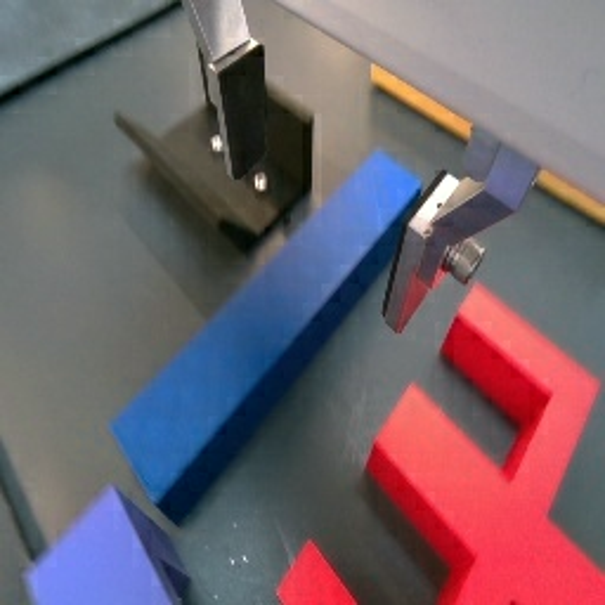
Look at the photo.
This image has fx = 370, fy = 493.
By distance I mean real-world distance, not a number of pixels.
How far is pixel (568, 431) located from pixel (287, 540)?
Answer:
It comes to 5.4 inches.
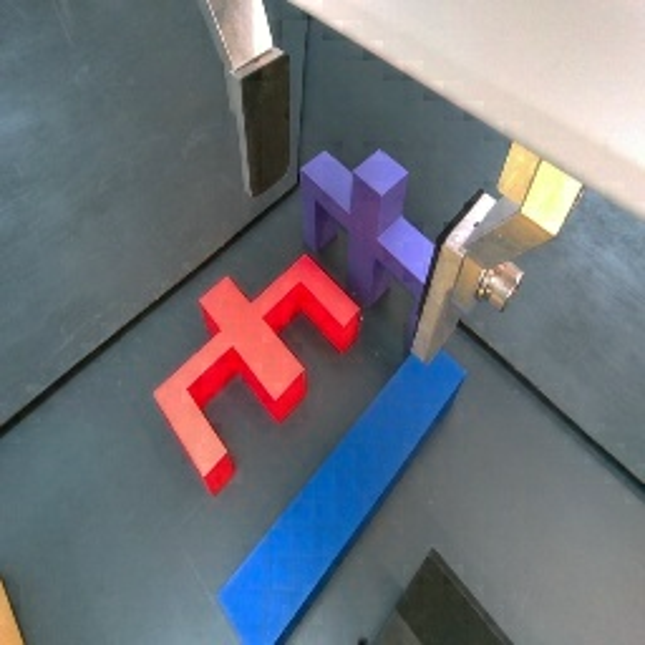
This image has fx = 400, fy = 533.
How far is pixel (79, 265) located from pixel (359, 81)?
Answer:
It comes to 11.1 inches.
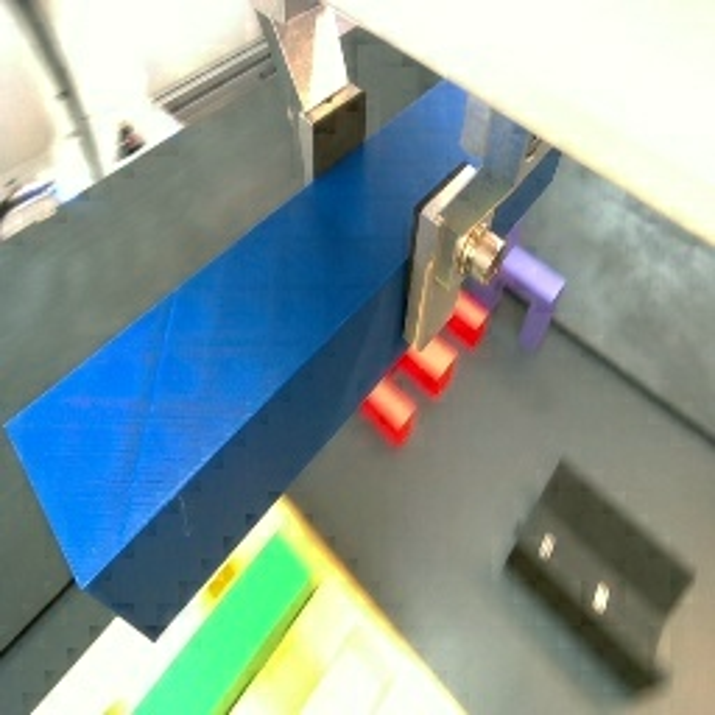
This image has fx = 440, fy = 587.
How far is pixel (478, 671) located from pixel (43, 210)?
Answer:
It comes to 25.7 inches.
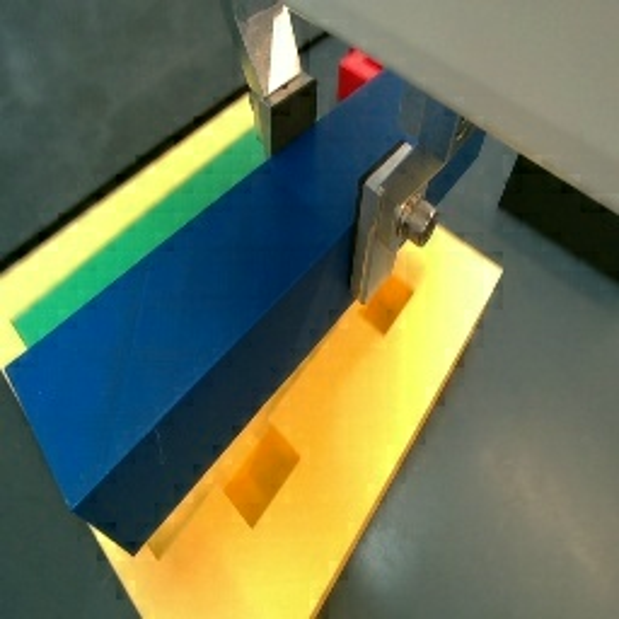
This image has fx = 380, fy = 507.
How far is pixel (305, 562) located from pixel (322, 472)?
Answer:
It comes to 1.2 inches.
